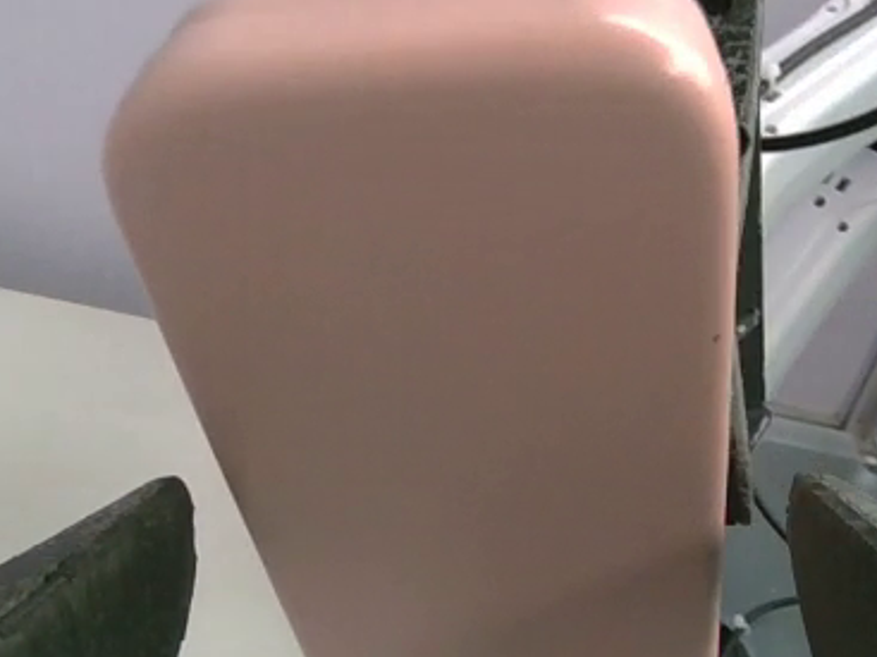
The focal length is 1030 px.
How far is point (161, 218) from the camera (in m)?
0.114
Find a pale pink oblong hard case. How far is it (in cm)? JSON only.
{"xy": [424, 144], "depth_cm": 10.5}
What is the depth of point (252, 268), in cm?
11.7
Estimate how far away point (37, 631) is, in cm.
9.7
